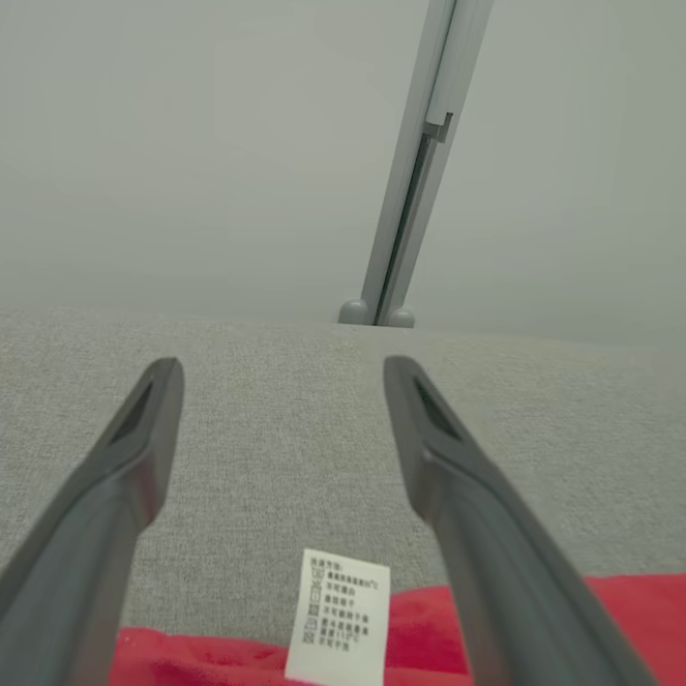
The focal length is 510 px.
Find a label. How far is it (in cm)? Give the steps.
Position in the image: (338, 640)
Edges: (296, 614), (385, 628)
Size in the image = √((385 - 296)² + (628 - 614)²) = 90 px
Physical size ≈ 2.5 cm
Distance = focal length · physical size / size in the image = 510 · 2.5 / 90 = 14.2 cm
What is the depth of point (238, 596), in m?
0.186
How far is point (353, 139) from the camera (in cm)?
63.1
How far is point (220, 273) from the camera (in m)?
0.703
